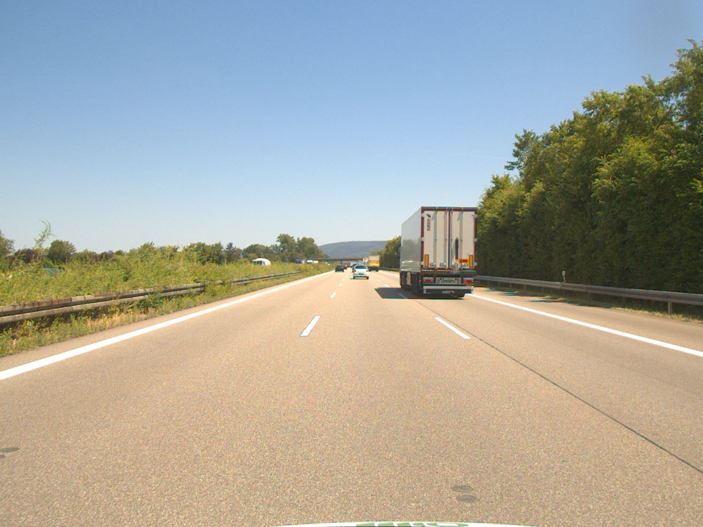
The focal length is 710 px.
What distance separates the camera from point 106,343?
13.5 m

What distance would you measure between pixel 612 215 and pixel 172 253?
2053cm

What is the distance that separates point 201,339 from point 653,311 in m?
17.3

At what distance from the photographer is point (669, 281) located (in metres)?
26.4

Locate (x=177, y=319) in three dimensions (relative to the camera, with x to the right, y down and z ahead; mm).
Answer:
(-4642, 1442, 19135)

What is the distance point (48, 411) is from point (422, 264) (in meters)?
24.9

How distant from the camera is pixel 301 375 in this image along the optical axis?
386 inches

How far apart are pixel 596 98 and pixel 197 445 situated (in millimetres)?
35334

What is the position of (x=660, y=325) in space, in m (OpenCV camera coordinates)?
(8.12, 1.56, 18.39)

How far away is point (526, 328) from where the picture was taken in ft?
57.6

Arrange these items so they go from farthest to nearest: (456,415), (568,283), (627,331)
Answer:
(568,283) → (627,331) → (456,415)

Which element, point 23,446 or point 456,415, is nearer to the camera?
point 23,446

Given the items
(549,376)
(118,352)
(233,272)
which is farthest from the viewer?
(233,272)

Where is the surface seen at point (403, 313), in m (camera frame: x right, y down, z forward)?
(1.66, 1.53, 22.78)

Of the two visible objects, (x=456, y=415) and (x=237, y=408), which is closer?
(x=456, y=415)

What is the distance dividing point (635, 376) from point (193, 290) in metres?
19.1

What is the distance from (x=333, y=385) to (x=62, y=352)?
18.2 ft

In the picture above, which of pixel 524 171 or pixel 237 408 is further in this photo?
pixel 524 171

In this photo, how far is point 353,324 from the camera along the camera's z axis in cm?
1810

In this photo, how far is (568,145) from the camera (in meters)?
42.3

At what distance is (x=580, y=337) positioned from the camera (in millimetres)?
15294

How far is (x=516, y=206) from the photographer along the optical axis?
52.9m

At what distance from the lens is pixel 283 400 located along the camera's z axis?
26.3ft
